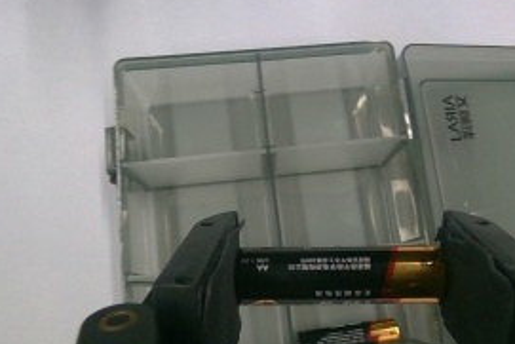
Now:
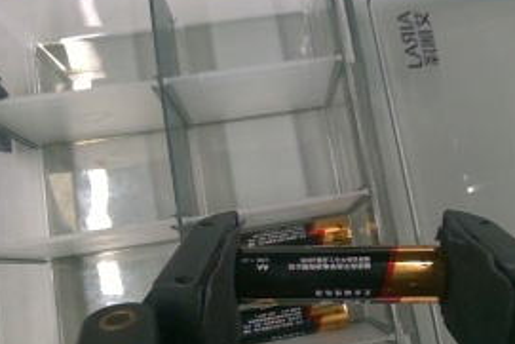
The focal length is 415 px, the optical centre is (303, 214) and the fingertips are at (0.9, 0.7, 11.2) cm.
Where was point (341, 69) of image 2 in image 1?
[403, 145]
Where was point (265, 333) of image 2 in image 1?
out of view
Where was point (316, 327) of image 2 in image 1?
out of view
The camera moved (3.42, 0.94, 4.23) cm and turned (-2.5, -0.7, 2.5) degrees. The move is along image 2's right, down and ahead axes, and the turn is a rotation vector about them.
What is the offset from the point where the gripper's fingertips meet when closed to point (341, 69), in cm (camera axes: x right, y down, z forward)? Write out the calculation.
Match in image 1: (403, 145)
Lens distortion: small
Without the rotation = (403, 145) rotated by (2.5, 0.7, -2.5) degrees = (406, 122)
Disparity in x = 406 - 341 = 65 px
Pixels from centre = 406 - 303 = 103 px
Depth = (focal length * move right - pixels from centre * move ahead) / disparity = (415 * 3.42 - 103 * 4.23) / 65 = (1419.3 - 435.69) / 65 = 983.61 / 65 = 15.1 cm
Right of the camera = (x - centre x) * depth / focal length = (341 - 303) * 15.1 / 415 = 1.4 cm
Down from the camera = (y - centre y) * depth / focal length = (69 - 214) * 15.1 / 415 = -5.3 cm
Offset = (right, down, depth) - fingertips = (1.4, -5.3, 15.1) - (0.9, 0.7, 11.2) = (0.5, -6.0, 3.9) cm
Would closing now pinch that exact spot? no
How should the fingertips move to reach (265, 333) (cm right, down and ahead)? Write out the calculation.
Match in image 1: out of view, so can't triangulate
Depth: about 15.6 cm
Right of the camera = (x - centre x) * depth / focal length = (265 - 303) * 15.6 / 415 = -1.4 cm
Down from the camera = (y - centre y) * depth / focal length = (333 - 214) * 15.6 / 415 = 4.5 cm
Offset = (right, down, depth) - fingertips = (-1.4, 4.5, 15.6) - (0.9, 0.7, 11.2) = (-2.3, 3.8, 4.4) cm
Would closing now pinch that exact spot? no
